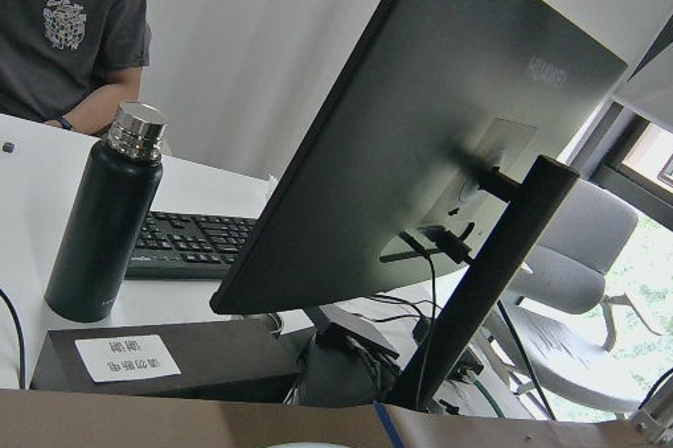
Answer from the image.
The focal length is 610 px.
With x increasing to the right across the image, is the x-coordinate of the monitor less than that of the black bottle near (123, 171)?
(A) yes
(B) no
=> (B) no
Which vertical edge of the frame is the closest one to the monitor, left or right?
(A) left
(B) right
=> (B) right
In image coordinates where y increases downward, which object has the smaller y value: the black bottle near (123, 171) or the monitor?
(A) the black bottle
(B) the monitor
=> (B) the monitor
